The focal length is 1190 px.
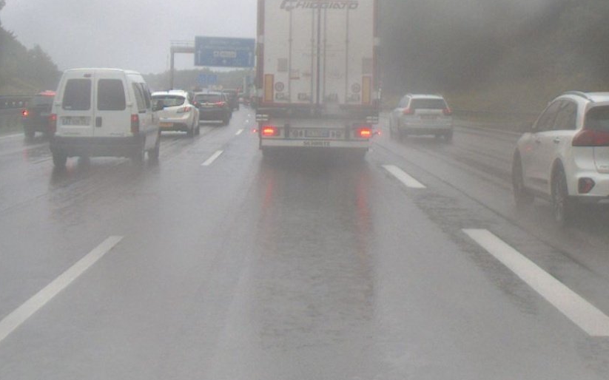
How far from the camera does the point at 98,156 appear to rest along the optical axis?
926 inches

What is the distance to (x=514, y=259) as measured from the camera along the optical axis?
11.2 m

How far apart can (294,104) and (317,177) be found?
5.02 feet

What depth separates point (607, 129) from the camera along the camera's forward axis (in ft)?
41.4

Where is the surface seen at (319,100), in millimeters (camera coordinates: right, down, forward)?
(315, -1771, 24863)

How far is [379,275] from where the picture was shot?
82.0 ft

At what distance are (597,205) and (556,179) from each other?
500mm

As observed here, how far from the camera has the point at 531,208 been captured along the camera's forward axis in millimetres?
12607

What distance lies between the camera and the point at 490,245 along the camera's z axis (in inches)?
472

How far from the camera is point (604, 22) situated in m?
67.8

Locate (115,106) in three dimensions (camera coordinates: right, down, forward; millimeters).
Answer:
(-3632, -1529, 22974)

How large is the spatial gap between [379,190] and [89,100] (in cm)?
622

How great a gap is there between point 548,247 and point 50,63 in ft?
42.8

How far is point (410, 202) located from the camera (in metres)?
24.9

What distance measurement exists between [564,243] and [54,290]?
18.9ft

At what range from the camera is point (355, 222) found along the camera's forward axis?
25.0 meters

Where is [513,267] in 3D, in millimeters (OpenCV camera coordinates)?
(1864, 653, 10686)
